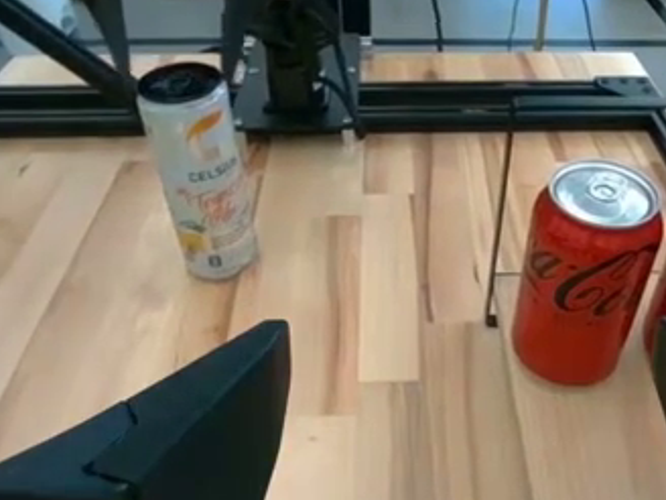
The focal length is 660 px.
Is the red can near (x=595, y=216) right of the gripper or left of it? right
Estimate how much forward motion is left before the fingertips draw even with the red can near (x=595, y=216). (in centimetres) Round it. 20 cm
